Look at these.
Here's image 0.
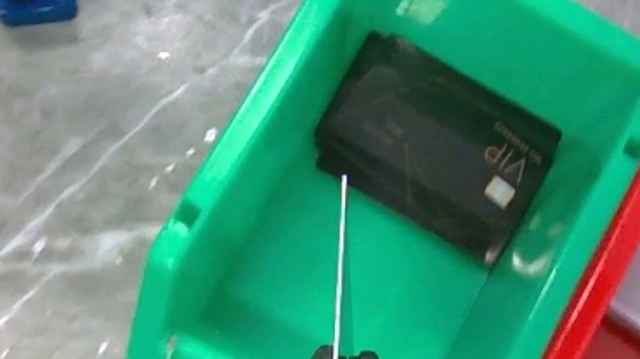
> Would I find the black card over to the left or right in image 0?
right
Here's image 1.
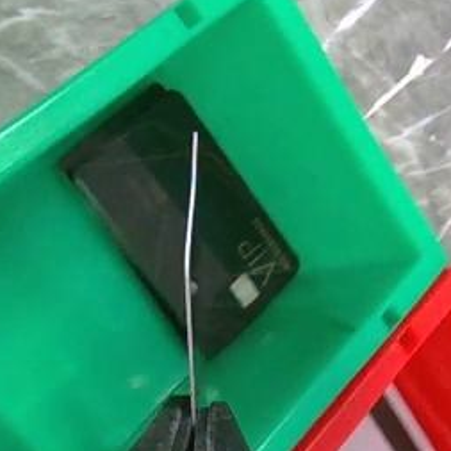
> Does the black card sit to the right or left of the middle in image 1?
left
